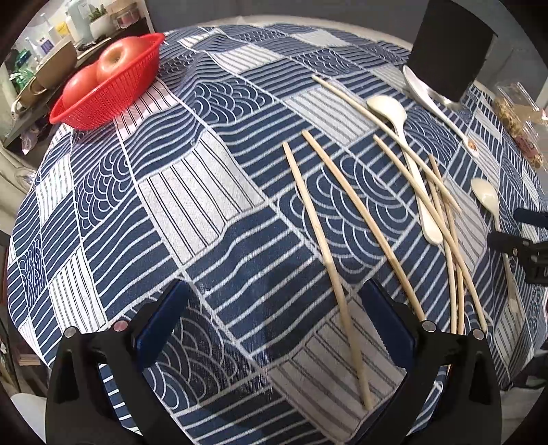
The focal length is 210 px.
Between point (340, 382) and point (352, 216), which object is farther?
point (352, 216)

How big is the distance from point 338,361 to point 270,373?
3.9cm

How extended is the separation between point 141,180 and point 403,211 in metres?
0.197

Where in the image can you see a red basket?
(113, 92)

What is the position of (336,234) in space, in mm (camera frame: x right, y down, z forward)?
(38, 7, 124)

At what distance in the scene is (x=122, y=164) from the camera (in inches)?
5.79

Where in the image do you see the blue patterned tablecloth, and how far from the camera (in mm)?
(205, 191), 134 mm

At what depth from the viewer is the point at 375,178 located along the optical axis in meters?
0.139

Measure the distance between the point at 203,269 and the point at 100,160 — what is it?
16.2 centimetres

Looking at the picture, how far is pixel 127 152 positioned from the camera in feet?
0.499

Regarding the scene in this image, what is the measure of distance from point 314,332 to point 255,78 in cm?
23.0

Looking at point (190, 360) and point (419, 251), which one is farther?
point (419, 251)

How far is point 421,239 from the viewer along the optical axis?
0.122m

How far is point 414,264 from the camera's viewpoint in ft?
0.379

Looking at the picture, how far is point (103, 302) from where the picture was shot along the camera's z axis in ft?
0.348

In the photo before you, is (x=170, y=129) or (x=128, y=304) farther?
(x=170, y=129)

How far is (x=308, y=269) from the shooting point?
0.384 ft

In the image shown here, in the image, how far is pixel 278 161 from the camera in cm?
14.3

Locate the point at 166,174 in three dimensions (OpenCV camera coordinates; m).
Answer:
(-0.079, -0.036, 0.140)
